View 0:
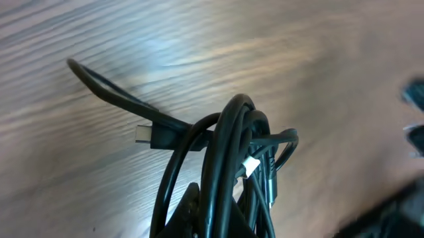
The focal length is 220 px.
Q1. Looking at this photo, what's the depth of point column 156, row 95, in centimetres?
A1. roughly 23.9 cm

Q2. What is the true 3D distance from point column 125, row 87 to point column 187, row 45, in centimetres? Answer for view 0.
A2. roughly 8.2 cm

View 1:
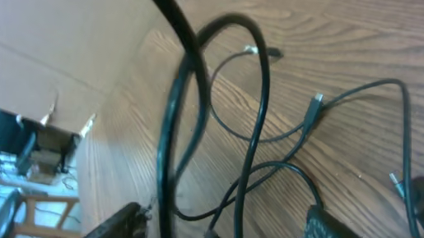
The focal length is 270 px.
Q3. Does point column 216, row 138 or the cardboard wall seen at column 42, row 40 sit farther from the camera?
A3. the cardboard wall seen at column 42, row 40

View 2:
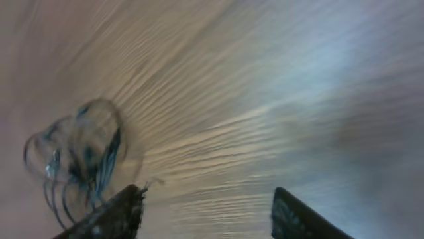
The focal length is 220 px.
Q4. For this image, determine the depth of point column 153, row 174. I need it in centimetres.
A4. roughly 32.1 cm

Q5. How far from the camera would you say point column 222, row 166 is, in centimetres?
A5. roughly 26.1 cm

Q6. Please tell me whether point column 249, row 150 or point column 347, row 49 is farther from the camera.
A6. point column 249, row 150

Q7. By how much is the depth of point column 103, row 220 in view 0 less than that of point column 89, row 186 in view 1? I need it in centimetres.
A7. 37.8 cm

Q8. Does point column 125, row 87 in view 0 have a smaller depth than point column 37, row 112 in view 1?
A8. yes

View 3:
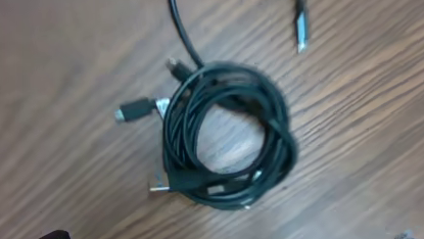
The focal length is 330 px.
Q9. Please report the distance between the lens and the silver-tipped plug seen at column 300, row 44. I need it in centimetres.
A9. roughly 27.4 cm

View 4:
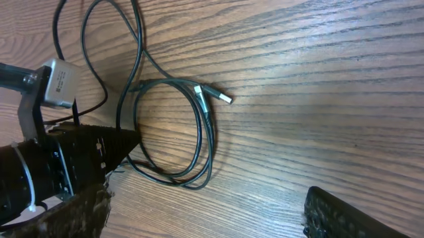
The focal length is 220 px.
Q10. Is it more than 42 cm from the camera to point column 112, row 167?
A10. no

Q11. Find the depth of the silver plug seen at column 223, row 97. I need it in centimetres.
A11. roughly 21.5 cm

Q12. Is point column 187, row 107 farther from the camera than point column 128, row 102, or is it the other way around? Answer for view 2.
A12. point column 128, row 102

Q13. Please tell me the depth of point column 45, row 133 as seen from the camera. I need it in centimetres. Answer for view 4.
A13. roughly 19.1 cm

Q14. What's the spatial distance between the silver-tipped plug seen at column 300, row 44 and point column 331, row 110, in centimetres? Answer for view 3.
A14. roughly 6.0 cm

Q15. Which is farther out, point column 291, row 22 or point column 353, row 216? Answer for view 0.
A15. point column 353, row 216

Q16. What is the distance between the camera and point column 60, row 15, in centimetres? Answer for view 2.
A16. roughly 39.1 cm

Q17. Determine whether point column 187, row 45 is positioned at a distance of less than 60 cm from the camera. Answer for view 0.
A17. yes

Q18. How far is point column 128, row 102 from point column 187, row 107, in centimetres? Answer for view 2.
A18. roughly 10.9 cm

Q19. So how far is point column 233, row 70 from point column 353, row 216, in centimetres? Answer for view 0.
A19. roughly 36.2 cm

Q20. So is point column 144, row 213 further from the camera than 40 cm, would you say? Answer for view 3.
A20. no

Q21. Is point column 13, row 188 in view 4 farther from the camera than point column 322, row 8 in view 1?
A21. no

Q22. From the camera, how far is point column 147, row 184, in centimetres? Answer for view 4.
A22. roughly 29.9 cm

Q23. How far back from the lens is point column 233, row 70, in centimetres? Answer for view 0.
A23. roughly 26.7 cm

